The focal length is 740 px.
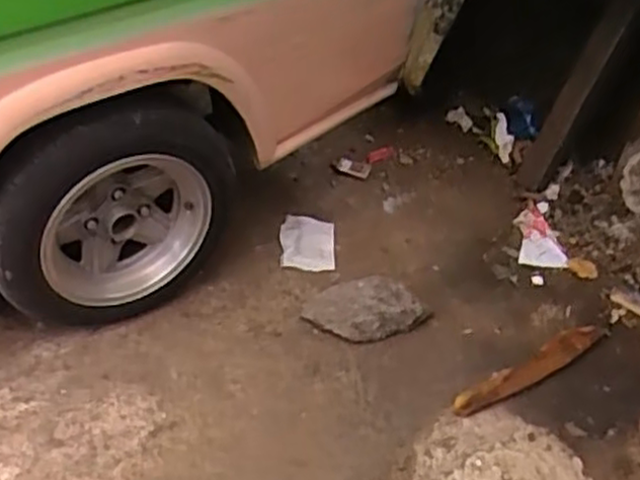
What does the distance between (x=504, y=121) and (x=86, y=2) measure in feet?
4.30

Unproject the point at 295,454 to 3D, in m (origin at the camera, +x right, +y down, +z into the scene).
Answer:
(-0.047, 0.409, 1.415)

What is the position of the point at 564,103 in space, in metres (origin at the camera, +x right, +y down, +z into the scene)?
(0.652, -0.363, 1.971)

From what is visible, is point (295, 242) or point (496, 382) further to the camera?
point (295, 242)

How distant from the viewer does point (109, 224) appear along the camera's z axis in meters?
1.44

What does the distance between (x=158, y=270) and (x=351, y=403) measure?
0.49m

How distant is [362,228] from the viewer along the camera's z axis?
1868mm

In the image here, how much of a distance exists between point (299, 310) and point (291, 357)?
11.5 cm

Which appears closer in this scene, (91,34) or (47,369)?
(91,34)

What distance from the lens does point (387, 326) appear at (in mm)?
1604

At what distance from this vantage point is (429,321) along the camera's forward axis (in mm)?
1645

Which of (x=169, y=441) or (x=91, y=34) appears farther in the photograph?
(x=169, y=441)

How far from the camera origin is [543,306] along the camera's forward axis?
67.35 inches

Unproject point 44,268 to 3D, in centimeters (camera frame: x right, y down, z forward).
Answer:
(-51.7, 5.4, 138.8)

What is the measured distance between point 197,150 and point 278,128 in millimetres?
243

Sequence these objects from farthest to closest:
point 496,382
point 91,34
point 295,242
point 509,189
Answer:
1. point 509,189
2. point 295,242
3. point 496,382
4. point 91,34

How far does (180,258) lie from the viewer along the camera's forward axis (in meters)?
1.57

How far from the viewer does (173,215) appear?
5.133 ft

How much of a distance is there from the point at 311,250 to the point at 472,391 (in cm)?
50.3

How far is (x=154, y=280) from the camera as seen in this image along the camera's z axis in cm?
156.7

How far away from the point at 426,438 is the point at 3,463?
0.79 m

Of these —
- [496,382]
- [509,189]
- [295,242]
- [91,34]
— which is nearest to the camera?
[91,34]

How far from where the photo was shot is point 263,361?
5.096ft
